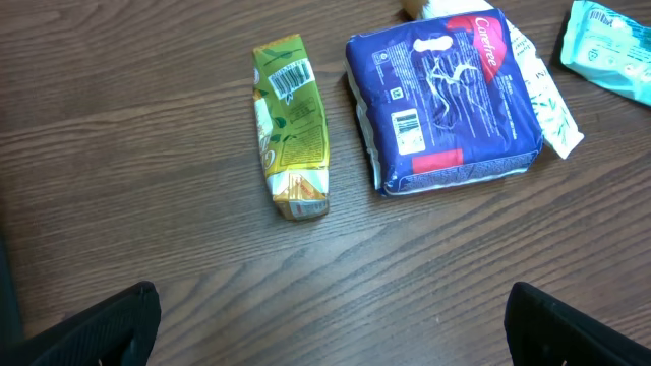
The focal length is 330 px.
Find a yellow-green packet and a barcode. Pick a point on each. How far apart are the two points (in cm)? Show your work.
Yellow-green packet: at (290, 113), depth: about 25.0 cm
Barcode: at (295, 75), depth: about 24.3 cm
Gap across the image: about 2.7 cm
Depth gap = 25.0 - 24.3 = 0.7 cm
Straight-line distance = sqrt(gap across the image^2 + depth gap^2) = sqrt(2.7^2 + 0.7^2) = 2.8 cm
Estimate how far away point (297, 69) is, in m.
0.242
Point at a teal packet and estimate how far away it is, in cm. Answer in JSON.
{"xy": [606, 41], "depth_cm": 31.9}
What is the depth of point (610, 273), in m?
0.273
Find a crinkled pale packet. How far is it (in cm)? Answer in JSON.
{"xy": [561, 133], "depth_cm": 26.7}
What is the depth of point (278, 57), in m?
0.246
